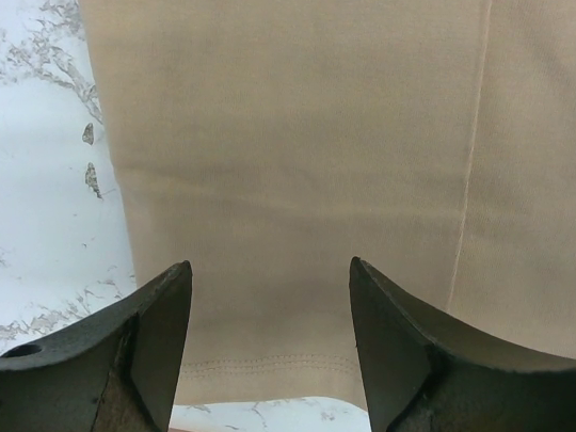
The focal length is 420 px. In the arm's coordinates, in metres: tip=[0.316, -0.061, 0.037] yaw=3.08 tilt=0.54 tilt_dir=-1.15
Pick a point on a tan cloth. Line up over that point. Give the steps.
Tan cloth: pixel (312, 114)
Going straight down, the gripper lands at: (286, 239)
Offset right in the picture ≈ 0.009 m
Offset up in the picture ≈ 0.050 m
Picture right, in the arm's axes = (cos(yaw), sin(yaw)) = (cos(3.08), sin(3.08)) = (-0.998, 0.062)
Picture up, in the arm's axes = (-sin(yaw), cos(yaw)) = (-0.062, -0.998)
Move = offset right * picture right + offset up * picture up = 0.009 * (-0.998, 0.062) + 0.050 * (-0.062, -0.998) = (-0.012, -0.049) m
Target = tip + move = (0.316, -0.061) + (-0.012, -0.049) = (0.304, -0.110) m
Distance to move = sqrt((-0.012)^2 + (-0.049)^2) = 0.050 m
Lined up before moving (within 0.02 m)? 0.050 >= 0.02, so no
